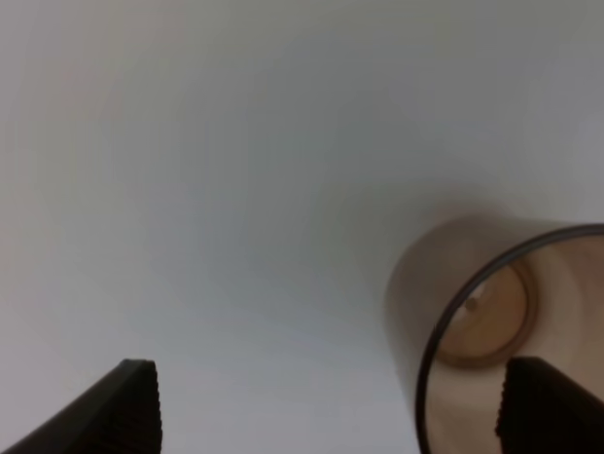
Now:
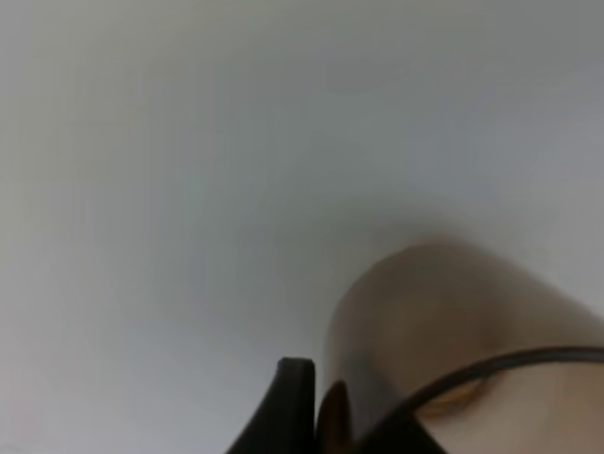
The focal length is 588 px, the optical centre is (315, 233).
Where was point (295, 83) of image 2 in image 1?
[310, 68]
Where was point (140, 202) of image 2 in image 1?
[188, 173]
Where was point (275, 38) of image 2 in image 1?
[292, 32]
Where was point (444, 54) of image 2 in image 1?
[433, 37]
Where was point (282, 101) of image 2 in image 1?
[300, 84]
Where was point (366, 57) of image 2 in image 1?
[368, 44]
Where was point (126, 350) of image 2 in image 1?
[183, 296]
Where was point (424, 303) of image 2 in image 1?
[428, 248]
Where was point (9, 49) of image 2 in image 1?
[79, 54]
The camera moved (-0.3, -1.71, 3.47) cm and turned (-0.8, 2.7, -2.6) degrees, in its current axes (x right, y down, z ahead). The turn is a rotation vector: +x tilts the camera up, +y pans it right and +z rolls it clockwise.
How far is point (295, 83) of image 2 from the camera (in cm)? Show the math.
Same point in image 1: (310, 68)
Lens distortion: small
With the camera's turn undone = (310, 68) rotated by (0.8, -2.7, 2.6) degrees = (290, 58)
Disparity in y = 58 - 83 = -25 px
Pixels from centre = 58 - 233 = -175 px
Depth = (focal length × move down - pixels from centre × move ahead) / disparity = (588 × (-1.71) - (-175) × 3.47) / (-25) = (-1005.48 - (-607.25)) / (-25) = -398.23 / (-25) = 15.9 cm
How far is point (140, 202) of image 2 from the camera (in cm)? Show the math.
Same point in image 1: (188, 173)
Lens distortion: small
With the camera's turn undone = (188, 173) rotated by (0.8, -2.7, 2.6) degrees = (162, 158)
Disparity in y = 158 - 202 = -44 px
Pixels from centre = 158 - 233 = -75 px
Depth = (focal length × move down - pixels from centre × move ahead) / disparity = (588 × (-1.71) - (-75) × 3.47) / (-44) = (-1005.48 - (-260.25)) / (-44) = -745.23 / (-44) = 16.9 cm
